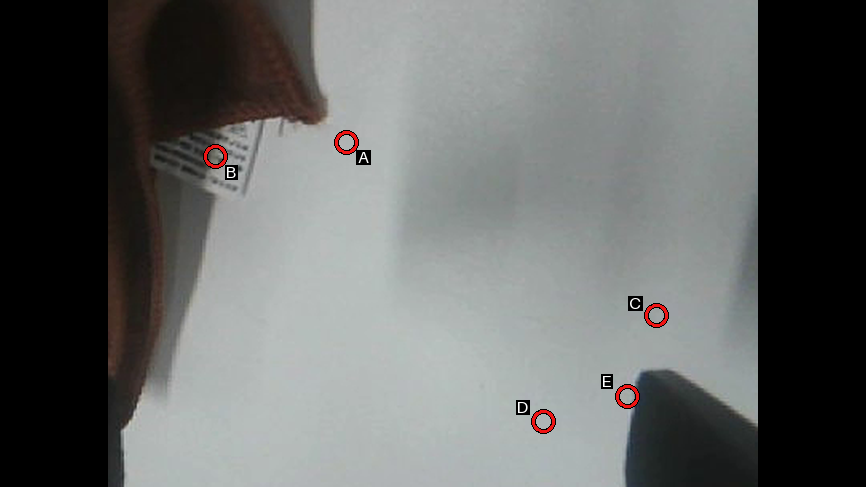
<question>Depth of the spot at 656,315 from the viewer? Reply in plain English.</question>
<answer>The depth of the spot at 656,315 is 6.2 inches.</answer>
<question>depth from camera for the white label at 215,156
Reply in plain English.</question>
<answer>In this image, the depth of the white label at 215,156 is roughly 7.2 inches.</answer>
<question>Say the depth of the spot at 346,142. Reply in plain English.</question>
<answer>The depth at the spot at 346,142 is 6.7 inches.</answer>
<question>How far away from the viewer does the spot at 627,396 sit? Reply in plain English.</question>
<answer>In camera coordinates, the spot at 627,396 has a depth of 6.5 inches.</answer>
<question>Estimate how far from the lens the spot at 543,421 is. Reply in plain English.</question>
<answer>The spot at 543,421 sits 6.8 inches from the camera.</answer>
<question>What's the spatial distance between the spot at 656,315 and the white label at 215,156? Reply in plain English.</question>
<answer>In the real scene, the spot at 656,315 and the white label at 215,156 are separated by 4.0 inches, point to point.</answer>
